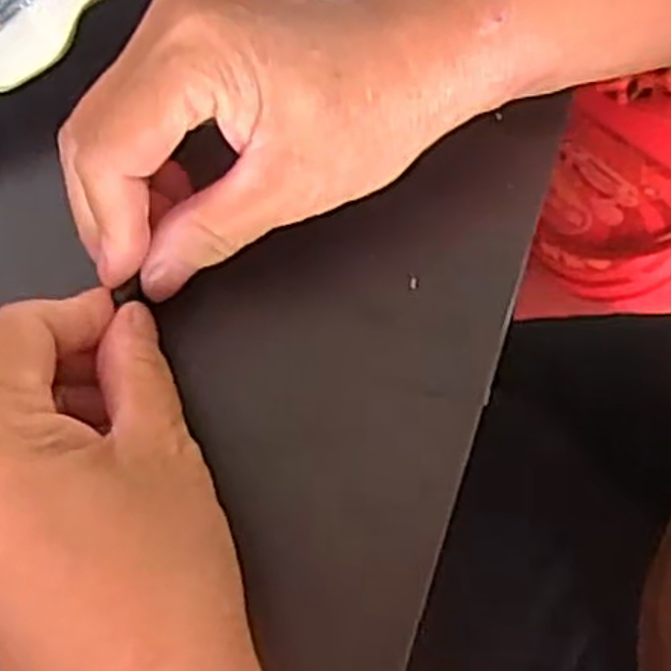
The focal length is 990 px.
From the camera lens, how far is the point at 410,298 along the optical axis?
30.5cm

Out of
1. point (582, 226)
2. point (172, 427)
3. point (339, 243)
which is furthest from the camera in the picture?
point (582, 226)

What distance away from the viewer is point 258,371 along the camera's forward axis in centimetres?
29.8

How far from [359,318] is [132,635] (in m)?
0.122

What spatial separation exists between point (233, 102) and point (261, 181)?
2.5 centimetres

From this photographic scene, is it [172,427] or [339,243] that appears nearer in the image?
[172,427]

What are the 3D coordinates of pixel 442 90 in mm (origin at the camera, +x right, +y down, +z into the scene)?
(30, -69, 277)

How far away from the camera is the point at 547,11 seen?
0.914 ft

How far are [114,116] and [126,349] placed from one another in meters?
0.063

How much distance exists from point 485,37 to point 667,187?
64.3 centimetres

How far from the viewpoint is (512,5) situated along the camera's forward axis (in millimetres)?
279

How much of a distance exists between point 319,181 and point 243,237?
0.096 feet

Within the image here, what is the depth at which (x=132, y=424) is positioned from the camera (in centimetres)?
25.1

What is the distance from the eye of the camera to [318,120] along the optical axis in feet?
0.878

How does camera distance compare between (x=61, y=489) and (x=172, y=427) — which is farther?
(x=172, y=427)

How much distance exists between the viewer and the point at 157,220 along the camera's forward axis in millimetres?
291

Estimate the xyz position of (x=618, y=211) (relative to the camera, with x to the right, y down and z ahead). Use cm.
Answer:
(26.1, -11.6, 92.9)

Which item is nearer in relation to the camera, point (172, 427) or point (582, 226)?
point (172, 427)

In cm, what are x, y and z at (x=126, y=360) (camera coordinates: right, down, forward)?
(-5.7, 0.6, 26.8)

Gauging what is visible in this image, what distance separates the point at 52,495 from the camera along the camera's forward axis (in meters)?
0.223

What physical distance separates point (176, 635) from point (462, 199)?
158 millimetres

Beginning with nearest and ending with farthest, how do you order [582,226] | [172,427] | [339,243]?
[172,427]
[339,243]
[582,226]

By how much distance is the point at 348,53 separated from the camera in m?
0.267
